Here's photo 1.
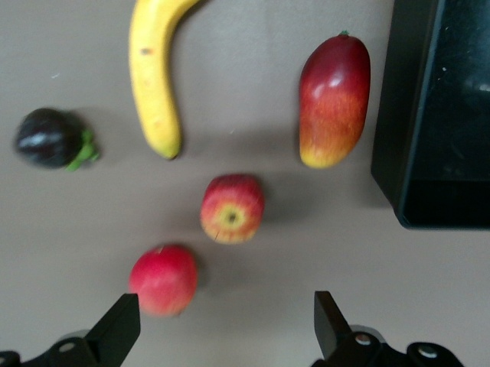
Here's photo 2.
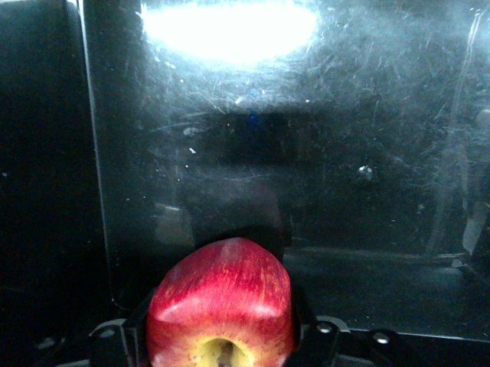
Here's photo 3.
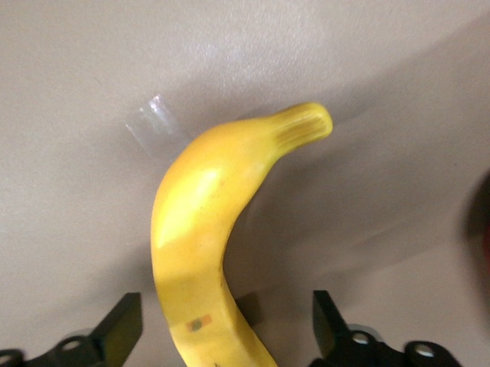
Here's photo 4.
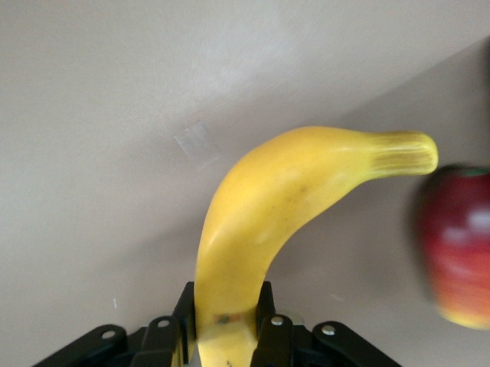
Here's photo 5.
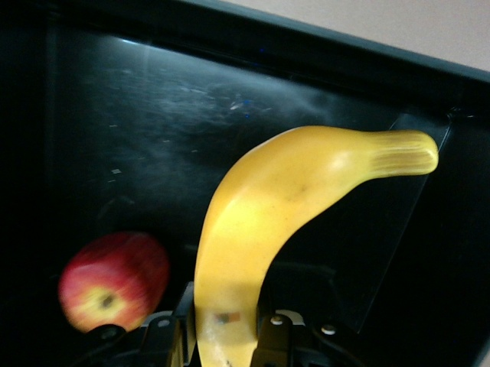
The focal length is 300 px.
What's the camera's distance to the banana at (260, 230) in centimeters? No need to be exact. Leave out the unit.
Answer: 12
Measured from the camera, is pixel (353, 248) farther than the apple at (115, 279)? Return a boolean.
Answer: true
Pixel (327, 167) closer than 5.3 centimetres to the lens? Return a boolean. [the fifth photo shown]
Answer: false
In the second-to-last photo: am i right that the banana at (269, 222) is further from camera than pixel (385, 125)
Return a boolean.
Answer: false
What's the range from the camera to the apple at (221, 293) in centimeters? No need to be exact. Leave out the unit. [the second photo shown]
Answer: 12
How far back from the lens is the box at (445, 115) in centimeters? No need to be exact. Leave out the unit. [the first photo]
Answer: 30
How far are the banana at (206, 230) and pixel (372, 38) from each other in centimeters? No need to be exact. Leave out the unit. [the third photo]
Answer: 11
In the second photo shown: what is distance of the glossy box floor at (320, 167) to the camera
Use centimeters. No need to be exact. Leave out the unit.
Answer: 16
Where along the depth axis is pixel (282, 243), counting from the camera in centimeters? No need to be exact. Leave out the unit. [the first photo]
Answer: 37
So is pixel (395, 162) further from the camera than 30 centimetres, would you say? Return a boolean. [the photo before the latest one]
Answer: false
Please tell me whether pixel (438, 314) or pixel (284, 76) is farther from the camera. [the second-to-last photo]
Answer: pixel (438, 314)
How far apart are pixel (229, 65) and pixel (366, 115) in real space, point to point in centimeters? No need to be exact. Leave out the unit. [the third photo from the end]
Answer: 7
